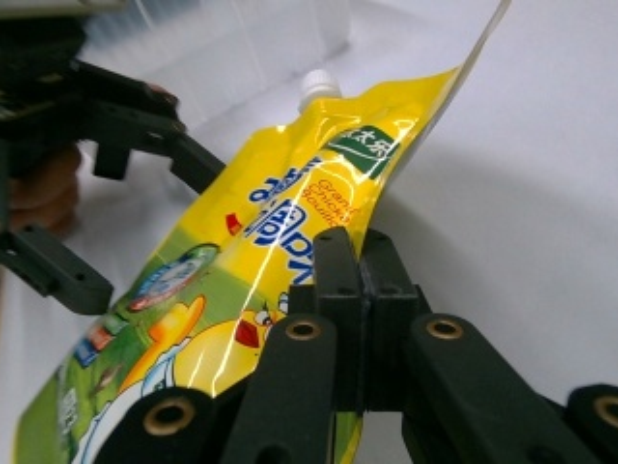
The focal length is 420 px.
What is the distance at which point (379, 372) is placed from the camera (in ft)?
0.26

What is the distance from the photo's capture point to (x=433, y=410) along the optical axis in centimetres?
6.3

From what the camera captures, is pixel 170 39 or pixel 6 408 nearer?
pixel 6 408

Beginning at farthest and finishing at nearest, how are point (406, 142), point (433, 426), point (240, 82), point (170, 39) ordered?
point (240, 82) → point (170, 39) → point (406, 142) → point (433, 426)

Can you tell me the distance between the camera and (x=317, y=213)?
0.12 meters

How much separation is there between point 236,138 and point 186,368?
20.5 centimetres

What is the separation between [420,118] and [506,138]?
0.374 ft

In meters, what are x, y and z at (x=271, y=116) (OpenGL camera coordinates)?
(-0.025, 0.078, -0.284)

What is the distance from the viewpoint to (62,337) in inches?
8.00

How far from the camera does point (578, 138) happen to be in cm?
20.0

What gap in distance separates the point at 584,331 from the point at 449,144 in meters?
0.12

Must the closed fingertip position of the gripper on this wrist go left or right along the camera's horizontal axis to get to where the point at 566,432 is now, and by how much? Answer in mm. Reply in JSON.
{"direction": "right", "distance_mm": 19}

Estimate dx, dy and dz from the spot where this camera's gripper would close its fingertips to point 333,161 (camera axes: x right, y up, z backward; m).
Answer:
(-0.002, 0.029, -0.024)

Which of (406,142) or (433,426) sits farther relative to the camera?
(406,142)

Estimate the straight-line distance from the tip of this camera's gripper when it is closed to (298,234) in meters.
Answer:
0.02

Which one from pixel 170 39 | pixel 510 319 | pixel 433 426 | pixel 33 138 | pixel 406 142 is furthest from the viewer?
pixel 170 39

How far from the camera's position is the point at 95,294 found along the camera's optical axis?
154 mm

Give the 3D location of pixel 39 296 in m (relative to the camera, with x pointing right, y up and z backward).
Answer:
(-0.145, -0.035, -0.227)

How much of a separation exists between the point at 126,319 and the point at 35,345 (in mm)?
85

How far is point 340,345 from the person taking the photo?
7.6 centimetres

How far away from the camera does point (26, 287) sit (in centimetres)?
23.4

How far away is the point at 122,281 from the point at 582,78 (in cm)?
27.2

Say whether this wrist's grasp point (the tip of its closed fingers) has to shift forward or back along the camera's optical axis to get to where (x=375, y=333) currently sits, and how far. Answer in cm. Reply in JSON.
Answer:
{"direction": "back", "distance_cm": 3.6}

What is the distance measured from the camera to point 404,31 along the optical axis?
317 millimetres

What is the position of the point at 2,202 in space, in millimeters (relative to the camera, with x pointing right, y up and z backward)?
(-114, 11, -156)

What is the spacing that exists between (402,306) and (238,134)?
0.23 m

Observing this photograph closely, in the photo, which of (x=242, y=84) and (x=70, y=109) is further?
(x=242, y=84)
